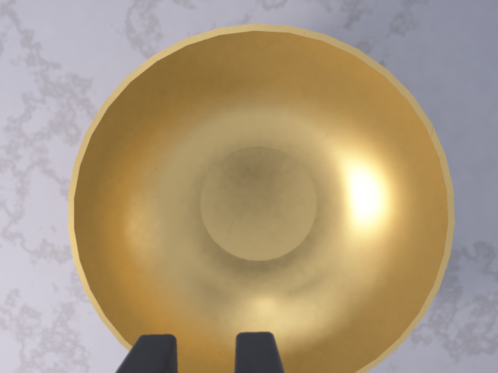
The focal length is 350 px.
Fingertips to the bowl at (262, 202): how far in cm? Just the number.

14.3

How far forward along the gripper's axis does the spot at pixel (196, 40) sit relative to the gripper's fingertips in cm? Just the number.

8.1

How far are you from the spot at pixel (194, 260)? Measure from the fingertips. Report lengths in cm. Just the number.

14.0

Shift needed to aim at the spot at pixel (196, 40), excluding any forward motion in cm? Just the number. Use signs: + is right and down.

(-1.2, -10.4)

How far forward is the spot at pixel (41, 289), measured from the fingertips along where the gripper points in cm? Just the number.

15.1

does the gripper need to shift right to line up with the spot at pixel (41, 289)

No

